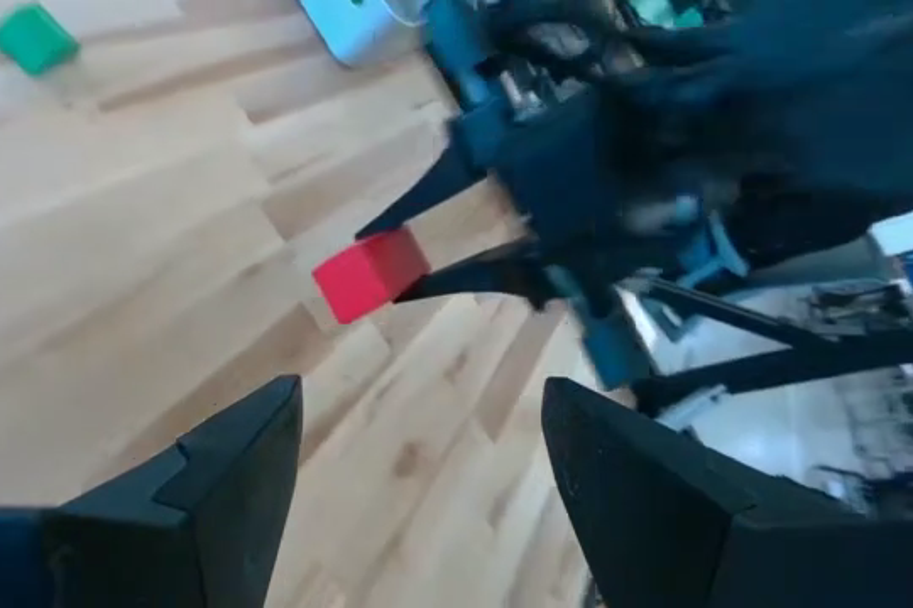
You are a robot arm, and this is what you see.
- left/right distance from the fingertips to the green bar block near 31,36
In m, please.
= 0.220 left
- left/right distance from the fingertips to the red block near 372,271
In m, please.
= 0.015 left
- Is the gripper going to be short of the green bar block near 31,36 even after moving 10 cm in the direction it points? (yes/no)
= yes
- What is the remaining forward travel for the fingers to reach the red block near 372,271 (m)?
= 0.126
